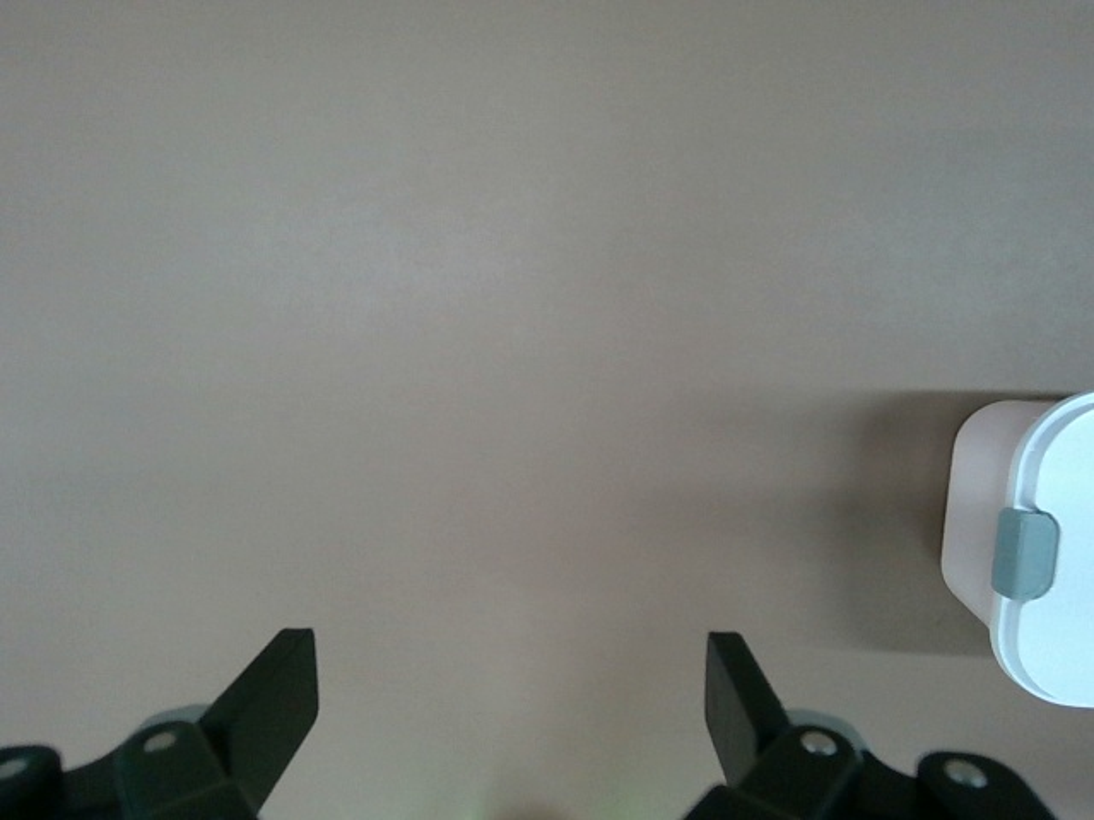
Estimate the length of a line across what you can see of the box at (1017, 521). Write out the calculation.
Real span ~ 21.8 cm
Edge pixels: (1017, 402), (1017, 682)
Apparent span = 682 - 402 = 280 px
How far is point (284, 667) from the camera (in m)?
0.134
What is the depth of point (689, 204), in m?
0.603
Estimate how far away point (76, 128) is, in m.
0.630
